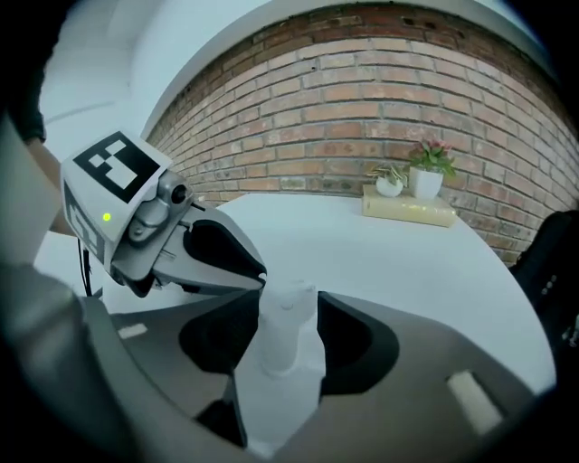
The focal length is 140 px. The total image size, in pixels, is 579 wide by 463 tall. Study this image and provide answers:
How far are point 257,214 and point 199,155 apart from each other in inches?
25.84

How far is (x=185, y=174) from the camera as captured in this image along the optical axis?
0.81 metres

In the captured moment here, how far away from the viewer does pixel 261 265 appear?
0.479ft

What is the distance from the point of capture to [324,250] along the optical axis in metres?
0.22

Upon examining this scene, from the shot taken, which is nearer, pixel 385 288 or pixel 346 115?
pixel 385 288

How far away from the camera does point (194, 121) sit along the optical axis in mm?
570

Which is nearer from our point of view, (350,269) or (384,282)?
(384,282)

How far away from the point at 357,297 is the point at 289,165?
0.47m

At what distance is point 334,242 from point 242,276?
162 millimetres

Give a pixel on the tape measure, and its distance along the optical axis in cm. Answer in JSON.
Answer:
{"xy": [284, 337], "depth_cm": 11.1}

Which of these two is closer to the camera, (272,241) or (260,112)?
(272,241)

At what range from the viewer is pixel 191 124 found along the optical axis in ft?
1.93

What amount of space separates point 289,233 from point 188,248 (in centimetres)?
19.2

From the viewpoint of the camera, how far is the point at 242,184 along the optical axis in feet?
2.03

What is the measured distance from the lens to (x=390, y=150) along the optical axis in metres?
0.32

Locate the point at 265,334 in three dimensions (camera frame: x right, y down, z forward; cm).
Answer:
(-2.5, 10.7, 11.5)

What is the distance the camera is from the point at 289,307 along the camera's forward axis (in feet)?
0.46

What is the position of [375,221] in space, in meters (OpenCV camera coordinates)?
(0.187, -0.013, 0.273)
